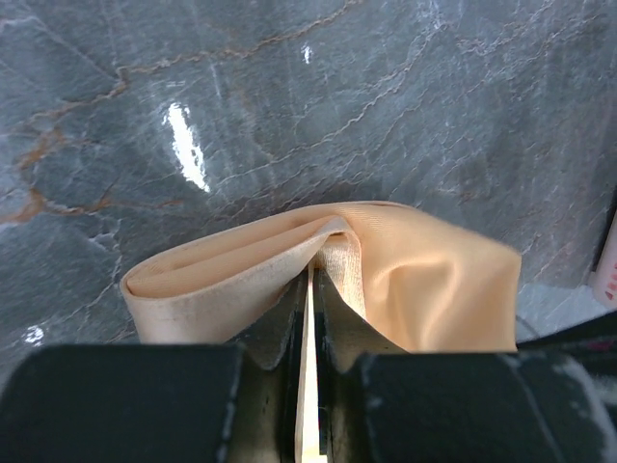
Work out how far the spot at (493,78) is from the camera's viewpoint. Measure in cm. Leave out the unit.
17.9
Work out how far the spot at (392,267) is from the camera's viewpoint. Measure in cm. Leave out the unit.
15.0
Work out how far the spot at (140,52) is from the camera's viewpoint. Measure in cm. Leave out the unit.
9.7
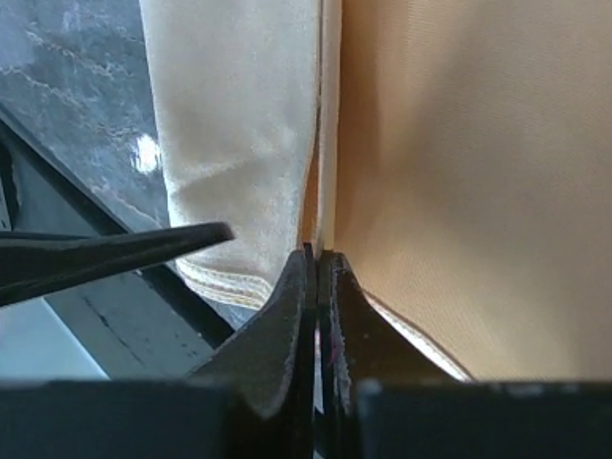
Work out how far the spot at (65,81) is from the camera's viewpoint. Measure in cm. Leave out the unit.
27.3
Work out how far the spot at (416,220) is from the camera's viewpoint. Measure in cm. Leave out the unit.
14.8
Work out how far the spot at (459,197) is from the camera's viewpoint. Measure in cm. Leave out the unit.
13.6
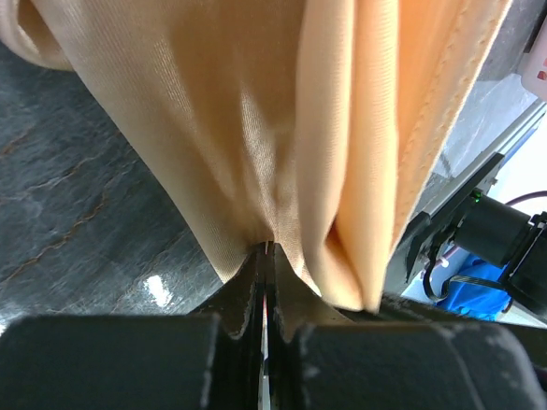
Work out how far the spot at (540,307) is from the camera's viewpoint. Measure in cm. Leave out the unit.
33.0
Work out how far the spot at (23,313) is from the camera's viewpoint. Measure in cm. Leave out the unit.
9.0
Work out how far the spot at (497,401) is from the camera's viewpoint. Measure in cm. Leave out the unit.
3.0
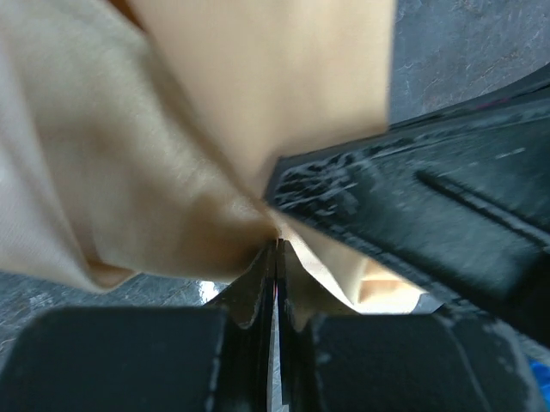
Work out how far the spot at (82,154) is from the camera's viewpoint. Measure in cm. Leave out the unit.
10.1
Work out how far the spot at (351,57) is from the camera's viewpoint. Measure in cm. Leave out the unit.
14.5
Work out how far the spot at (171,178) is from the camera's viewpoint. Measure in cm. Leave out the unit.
11.5
